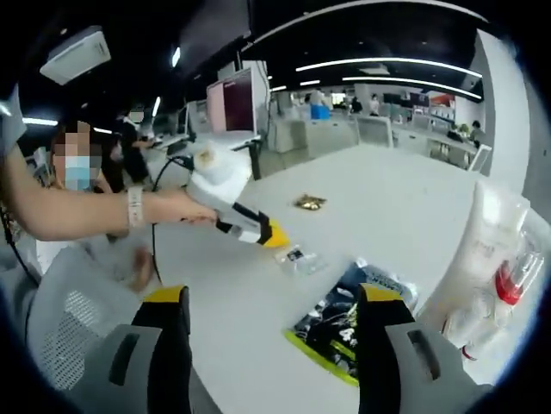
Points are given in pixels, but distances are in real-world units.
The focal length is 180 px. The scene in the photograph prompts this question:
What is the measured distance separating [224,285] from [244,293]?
3.6 centimetres

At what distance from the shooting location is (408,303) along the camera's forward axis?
0.542 feet

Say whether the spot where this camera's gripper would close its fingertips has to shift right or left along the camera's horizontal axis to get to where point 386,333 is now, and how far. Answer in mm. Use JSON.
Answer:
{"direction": "right", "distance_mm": 34}

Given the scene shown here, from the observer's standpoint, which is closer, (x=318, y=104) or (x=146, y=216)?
(x=146, y=216)

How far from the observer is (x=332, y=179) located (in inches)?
20.68

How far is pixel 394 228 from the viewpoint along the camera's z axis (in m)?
0.30

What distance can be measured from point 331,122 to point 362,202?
238.9 centimetres

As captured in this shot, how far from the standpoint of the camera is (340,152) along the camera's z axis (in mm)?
792

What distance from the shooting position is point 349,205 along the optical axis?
0.39 m

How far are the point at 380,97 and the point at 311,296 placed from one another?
522.6cm

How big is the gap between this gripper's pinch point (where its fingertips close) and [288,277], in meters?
0.13

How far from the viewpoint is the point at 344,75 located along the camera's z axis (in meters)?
3.64

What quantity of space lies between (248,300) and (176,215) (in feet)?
0.49

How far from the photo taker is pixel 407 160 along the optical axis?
635 millimetres

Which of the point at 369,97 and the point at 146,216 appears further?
the point at 369,97

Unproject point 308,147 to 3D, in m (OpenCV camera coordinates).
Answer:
(0.616, -1.033, 2.943)

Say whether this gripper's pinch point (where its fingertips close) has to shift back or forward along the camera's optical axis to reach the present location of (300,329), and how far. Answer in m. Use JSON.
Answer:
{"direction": "forward", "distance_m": 0.049}

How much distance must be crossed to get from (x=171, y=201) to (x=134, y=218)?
0.06 metres

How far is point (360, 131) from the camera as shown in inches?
69.90

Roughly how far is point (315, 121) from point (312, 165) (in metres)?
2.35

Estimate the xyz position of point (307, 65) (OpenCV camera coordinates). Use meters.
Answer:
(0.947, -3.786, 3.734)

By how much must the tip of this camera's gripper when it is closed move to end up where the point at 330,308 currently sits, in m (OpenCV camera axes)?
(0.060, 0.067, 0.064)

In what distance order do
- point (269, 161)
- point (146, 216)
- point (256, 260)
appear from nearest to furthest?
point (146, 216)
point (256, 260)
point (269, 161)

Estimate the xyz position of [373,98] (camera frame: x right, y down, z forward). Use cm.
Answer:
(264.0, -285.7, 362.3)

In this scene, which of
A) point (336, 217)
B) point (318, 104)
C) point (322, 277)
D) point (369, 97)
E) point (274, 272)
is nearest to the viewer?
point (322, 277)

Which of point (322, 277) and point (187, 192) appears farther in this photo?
point (322, 277)

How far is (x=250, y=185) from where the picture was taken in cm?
56.8
